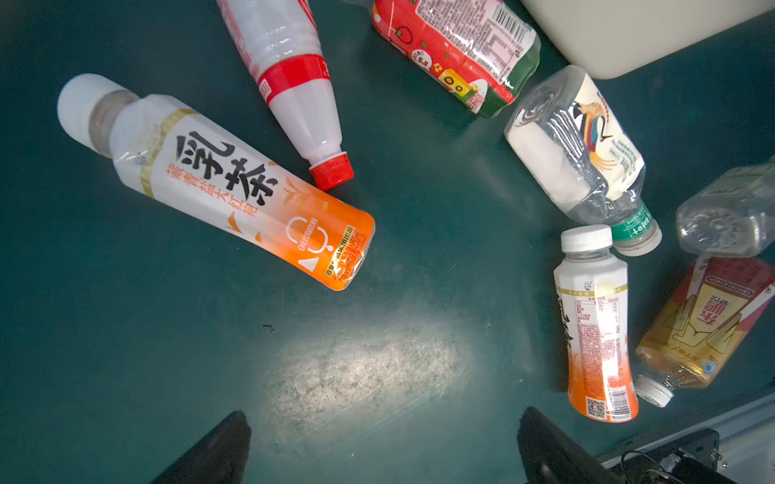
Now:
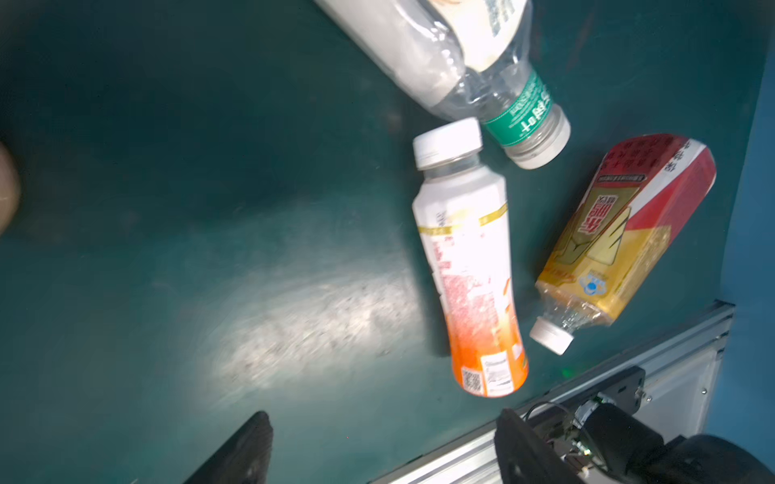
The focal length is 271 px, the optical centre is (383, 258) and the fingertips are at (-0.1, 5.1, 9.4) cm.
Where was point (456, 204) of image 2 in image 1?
[602, 277]
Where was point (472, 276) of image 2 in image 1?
[604, 326]
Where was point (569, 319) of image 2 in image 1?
[670, 381]
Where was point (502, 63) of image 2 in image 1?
[625, 196]
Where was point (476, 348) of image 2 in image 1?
[602, 381]
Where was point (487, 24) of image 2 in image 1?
[620, 177]
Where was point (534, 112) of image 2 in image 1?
[642, 223]
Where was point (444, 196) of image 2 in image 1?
[591, 272]
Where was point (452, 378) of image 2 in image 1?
[570, 408]
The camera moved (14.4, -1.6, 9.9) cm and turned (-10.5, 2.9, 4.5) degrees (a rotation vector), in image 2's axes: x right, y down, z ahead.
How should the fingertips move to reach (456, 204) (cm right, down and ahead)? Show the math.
Same point in image 1: (602, 277)
Lens distortion: small
Without the rotation = (602, 277) rotated by (10.5, -2.9, -4.5) degrees = (581, 211)
Disparity in x = 581 − 456 = 125 px
Pixels from centre = 581 − 383 = 198 px
Depth = (focal length × move right − pixels from centre × move ahead) / disparity = (271 × 14.4 − 198 × 9.9) / 125 = (3902.4 − 1960.2) / 125 = 1942.2 / 125 = 15.5 cm
Right of the camera ≈ 4.2 cm
Down from the camera ≈ -2.9 cm
Offset = (right, down, depth) − fingertips = (4.2, -2.9, 15.5) − (-0.1, 5.1, 9.4) = (4.3, -8.0, 6.1) cm
Is that point where the fingertips would close? no
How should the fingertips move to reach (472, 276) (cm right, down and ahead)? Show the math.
Same point in image 1: (604, 326)
Lens distortion: small
Without the rotation = (604, 326) rotated by (10.5, -2.9, -4.5) degrees = (580, 258)
Disparity in x = 580 − 472 = 108 px
Pixels from centre = 580 − 383 = 197 px
Depth = (focal length × move right − pixels from centre × move ahead) / disparity = (271 × 14.4 − 197 × 9.9) / 108 = (3902.4 − 1950.3) / 108 = 1952.1 / 108 = 18.1 cm
Right of the camera = (x − centre x) × depth / focal length = (472 − 383) × 18.1 / 271 = 5.9 cm
Down from the camera = (y − centre y) × depth / focal length = (276 − 258) × 18.1 / 271 = 1.2 cm
Offset = (right, down, depth) − fingertips = (5.9, 1.2, 18.1) − (-0.1, 5.1, 9.4) = (6.0, -3.9, 8.7) cm
Is that point where the fingertips would close? no
